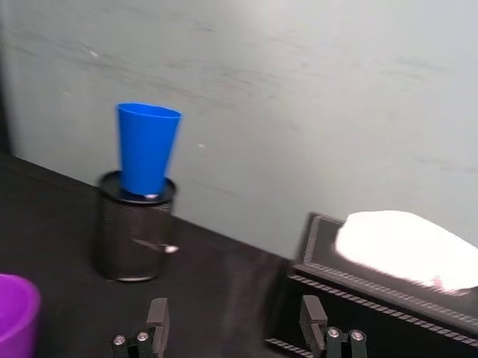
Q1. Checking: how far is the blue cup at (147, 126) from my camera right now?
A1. Approx. 29 cm.

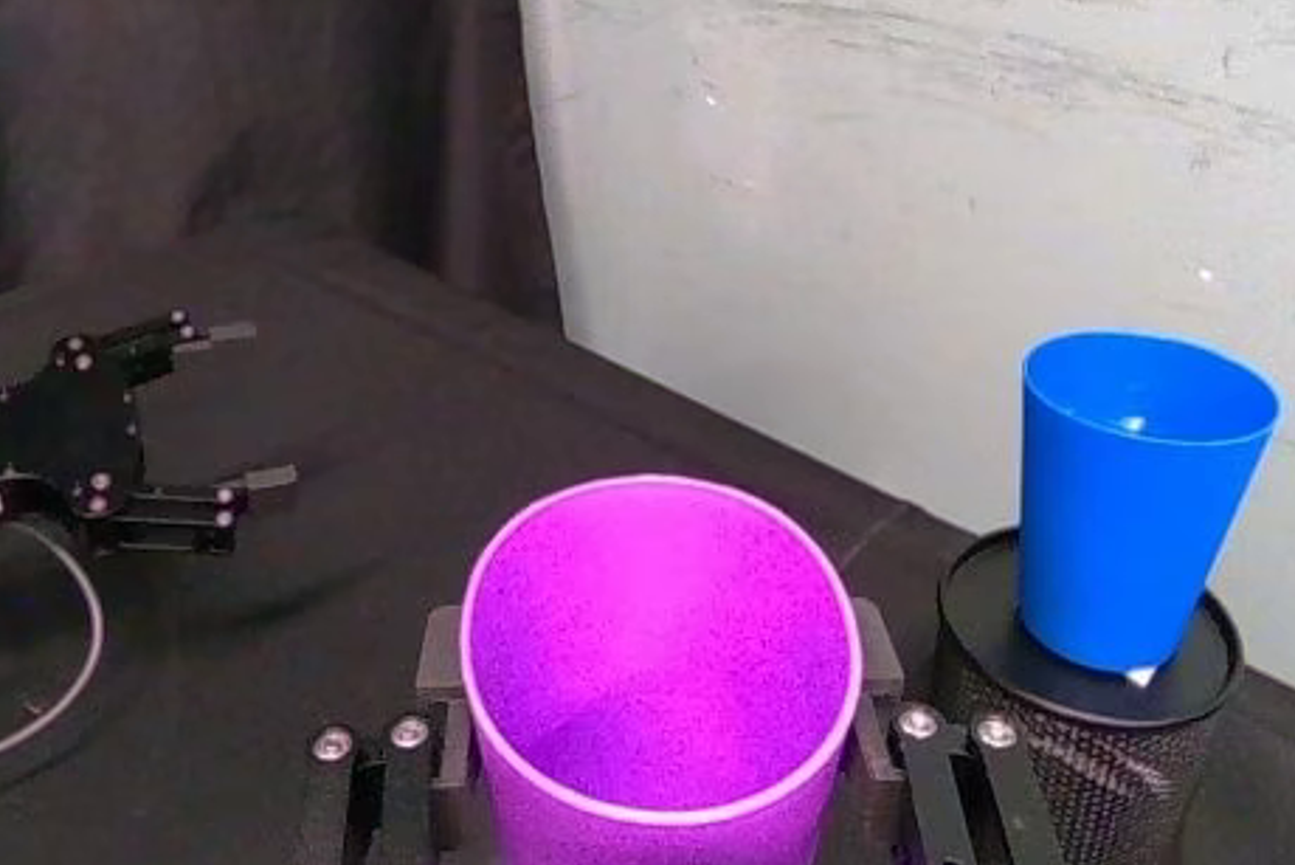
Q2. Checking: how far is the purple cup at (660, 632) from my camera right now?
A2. Approx. 17 cm.

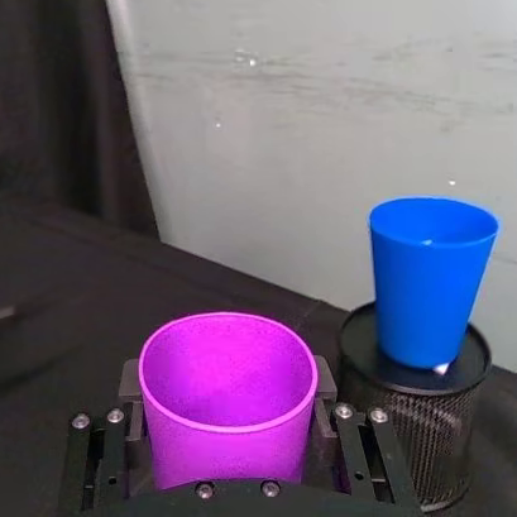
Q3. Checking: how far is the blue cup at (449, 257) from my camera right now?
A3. Approx. 23 cm.

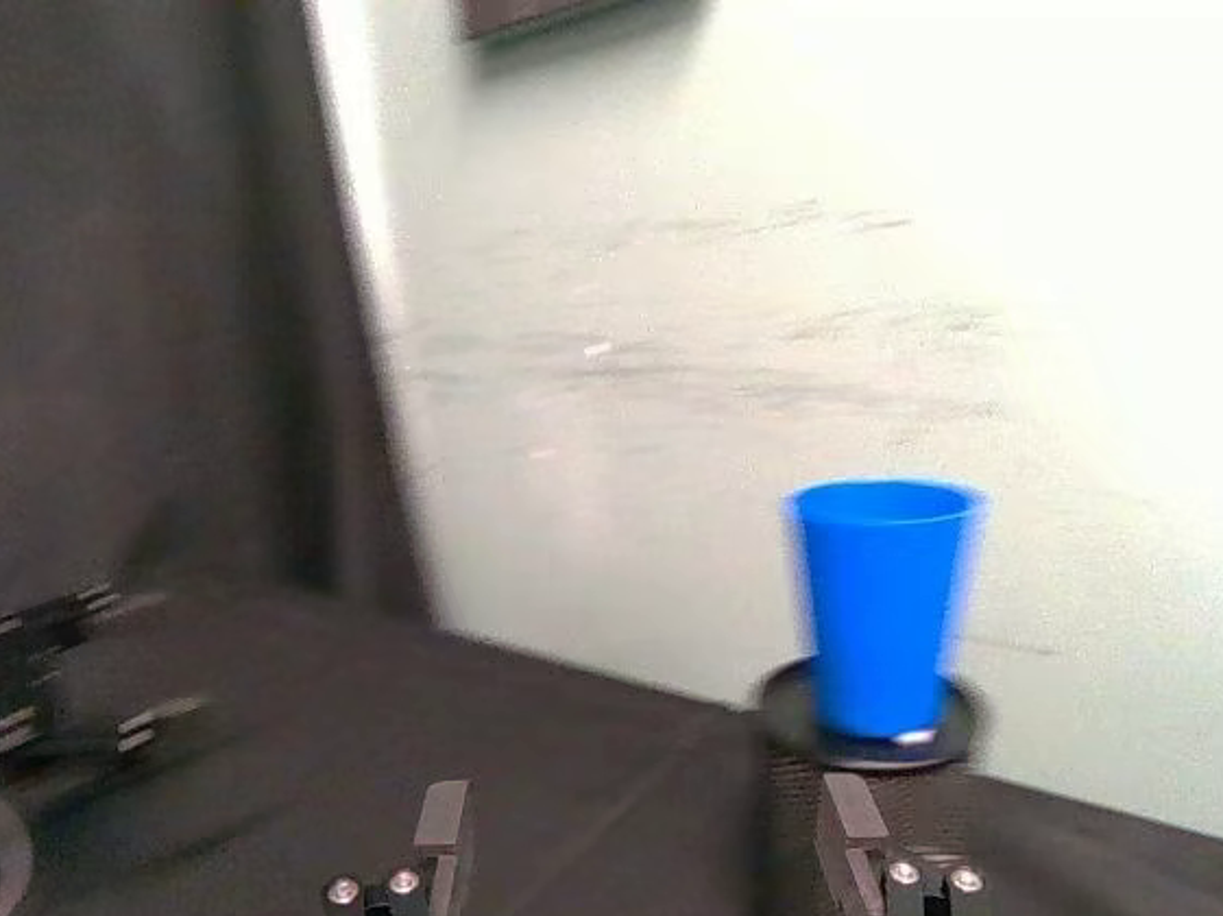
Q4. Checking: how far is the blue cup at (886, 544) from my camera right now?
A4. Approx. 27 cm.

